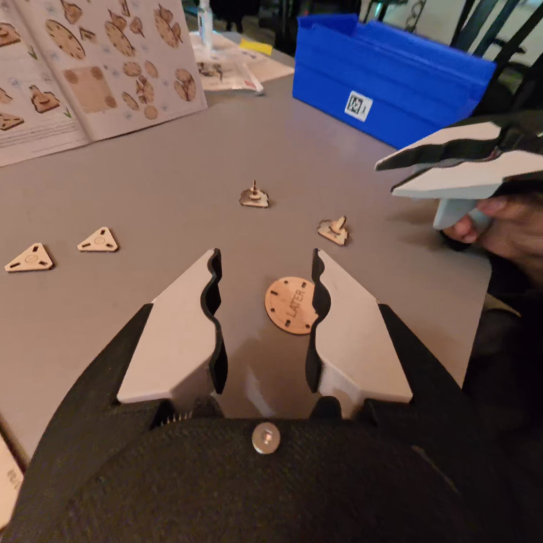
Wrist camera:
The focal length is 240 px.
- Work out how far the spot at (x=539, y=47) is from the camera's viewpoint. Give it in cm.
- 377.1 cm
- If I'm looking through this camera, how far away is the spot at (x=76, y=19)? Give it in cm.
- 24.1 cm
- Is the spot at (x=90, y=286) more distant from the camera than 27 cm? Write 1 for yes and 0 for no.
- 0
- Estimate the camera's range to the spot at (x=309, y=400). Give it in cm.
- 16.0 cm
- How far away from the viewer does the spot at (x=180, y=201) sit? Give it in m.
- 0.251 m
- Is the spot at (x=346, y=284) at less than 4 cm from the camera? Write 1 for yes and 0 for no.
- 0
